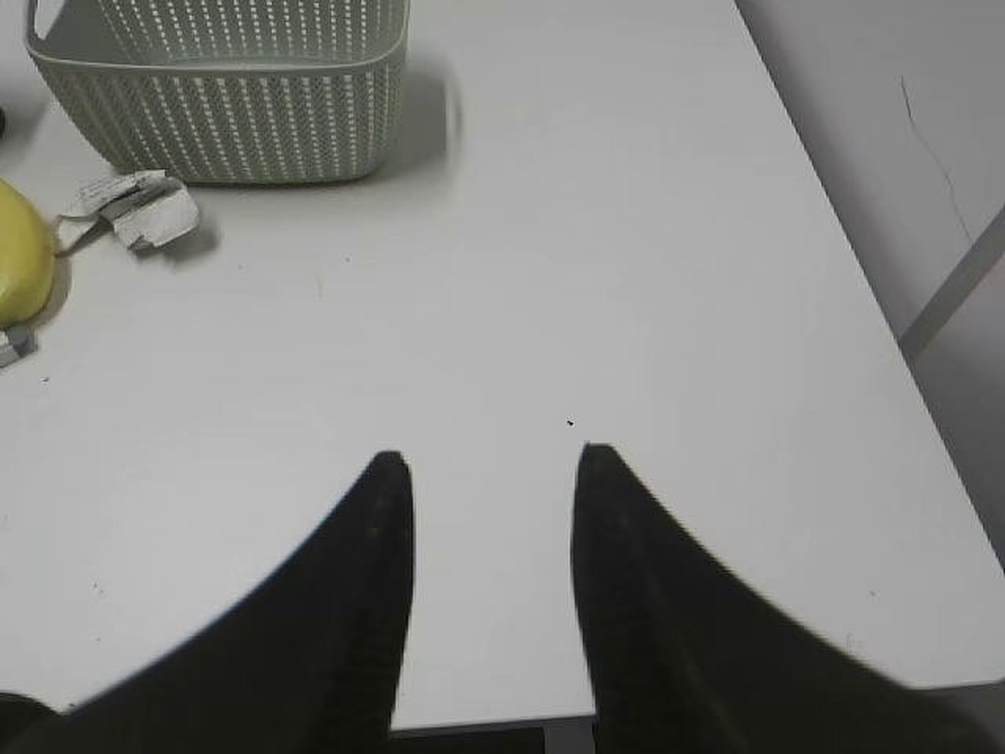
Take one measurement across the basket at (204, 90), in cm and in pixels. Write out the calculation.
True size ≈ 18.7 cm
Opposite edges: (54, 91), (399, 91)
Size in pixels = 399 - 54 = 345 px
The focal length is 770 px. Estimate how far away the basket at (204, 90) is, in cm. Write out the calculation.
Depth = focal length * true size / size in pixels = 770 * 18.7 / 345 = 41.7 cm
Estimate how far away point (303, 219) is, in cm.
47.3
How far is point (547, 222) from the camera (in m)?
0.481
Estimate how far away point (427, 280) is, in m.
0.449
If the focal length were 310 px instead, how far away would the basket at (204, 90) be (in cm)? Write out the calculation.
Depth = focal length * true size / size in pixels = 310 * 18.7 / 345 = 16.8 cm
